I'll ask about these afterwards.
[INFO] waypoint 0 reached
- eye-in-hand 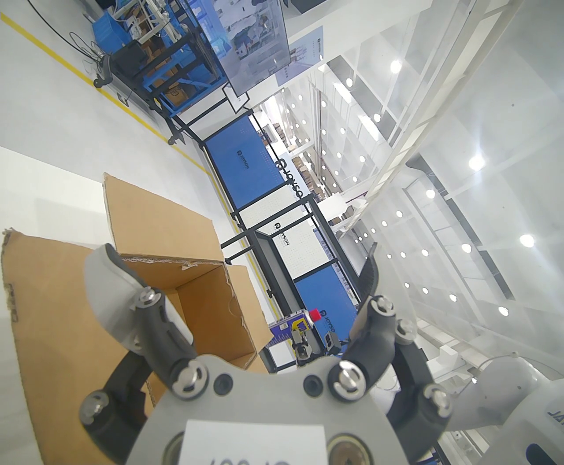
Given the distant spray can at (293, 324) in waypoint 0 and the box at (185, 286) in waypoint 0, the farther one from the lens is the distant spray can.
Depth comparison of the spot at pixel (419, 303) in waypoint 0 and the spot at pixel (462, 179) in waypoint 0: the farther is the spot at pixel (419, 303) in waypoint 0.
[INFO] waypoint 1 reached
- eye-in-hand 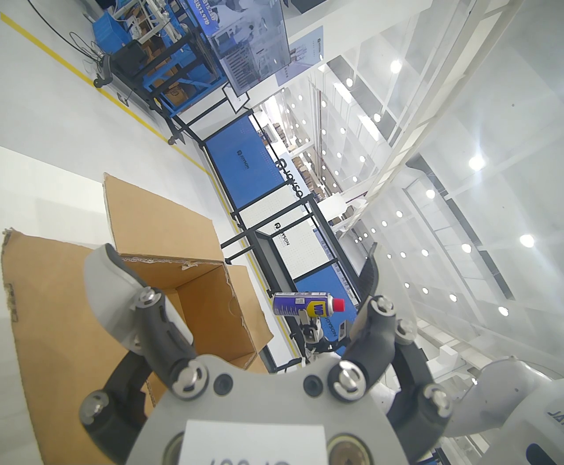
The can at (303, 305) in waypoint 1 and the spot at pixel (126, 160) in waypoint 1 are 1.8 m apart.
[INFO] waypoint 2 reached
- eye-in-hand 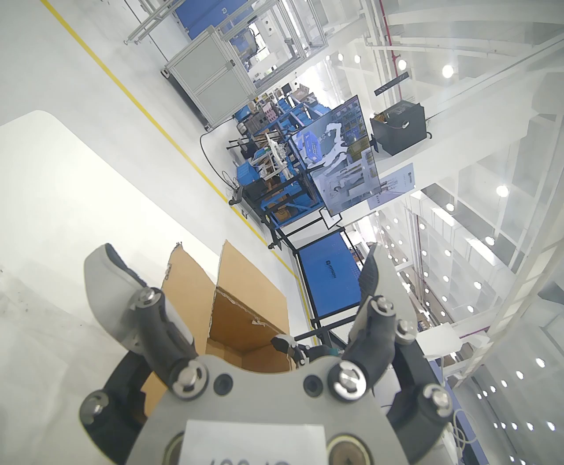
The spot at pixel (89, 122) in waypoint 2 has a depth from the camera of 1.3 m.
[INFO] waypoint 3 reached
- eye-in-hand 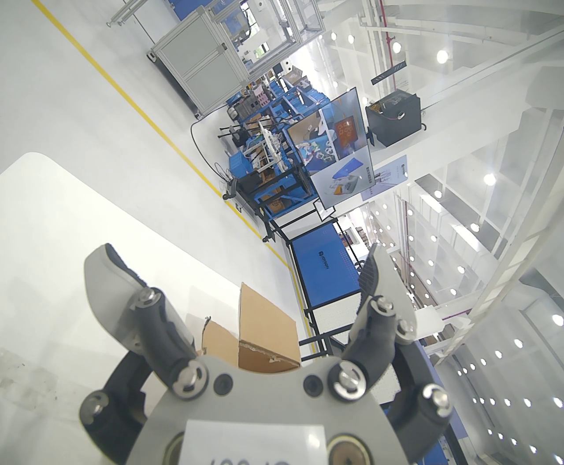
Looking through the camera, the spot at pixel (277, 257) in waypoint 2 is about 3.3 m away.
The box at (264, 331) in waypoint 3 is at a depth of 0.5 m.
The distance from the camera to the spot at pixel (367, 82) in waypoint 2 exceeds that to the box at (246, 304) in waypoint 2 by 4.1 m.
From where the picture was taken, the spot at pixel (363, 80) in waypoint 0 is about 4.3 m away.
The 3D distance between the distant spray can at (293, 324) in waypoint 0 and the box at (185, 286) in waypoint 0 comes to 0.3 m.
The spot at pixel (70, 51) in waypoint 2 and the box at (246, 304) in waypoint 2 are 2.2 m apart.
